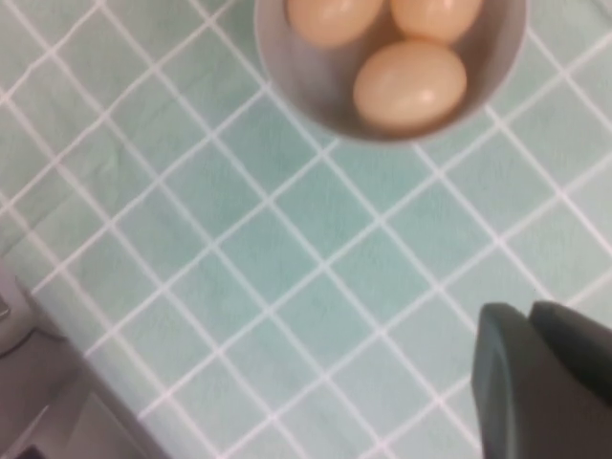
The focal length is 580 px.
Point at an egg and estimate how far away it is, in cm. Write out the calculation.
Location: (411, 85)
Endpoints: (356, 107), (462, 65)
Size in pixels = √((462 - 356)² + (107 - 65)²) = 114 px
Physical size ≈ 5.1 cm
Distance = focal length × physical size / size in pixels = 580 × 5.1 / 114 = 25.9 cm
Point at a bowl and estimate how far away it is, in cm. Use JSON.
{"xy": [313, 78], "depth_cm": 29.9}
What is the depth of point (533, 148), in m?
0.30
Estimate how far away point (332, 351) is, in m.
0.32
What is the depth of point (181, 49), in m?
0.31
